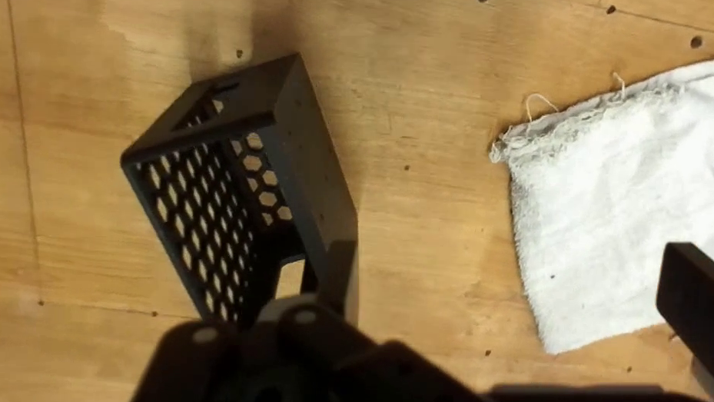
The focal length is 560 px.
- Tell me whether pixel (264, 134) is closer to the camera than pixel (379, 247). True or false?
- true
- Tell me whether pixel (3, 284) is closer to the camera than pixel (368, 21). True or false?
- false
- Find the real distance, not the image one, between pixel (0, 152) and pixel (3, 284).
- Looks like 115 mm.
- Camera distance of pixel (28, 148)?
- It's 420 mm away.
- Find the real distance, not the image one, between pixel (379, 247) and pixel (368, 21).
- Roughly 178 mm.
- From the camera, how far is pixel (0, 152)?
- That's 421 mm.
